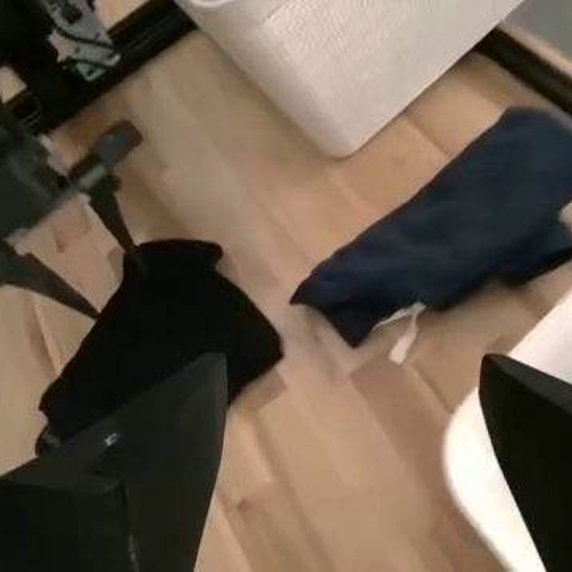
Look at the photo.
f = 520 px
Gripper needs clearance from the navy garment at <477, 231>. Right or left? -> left
are my fingertips left of the black garment at <177, 316>? Return a boolean. -> false
Is advancing the gripper 60 cm enough to take its fingertips past the black garment at <177, 316>? Return a boolean. -> true
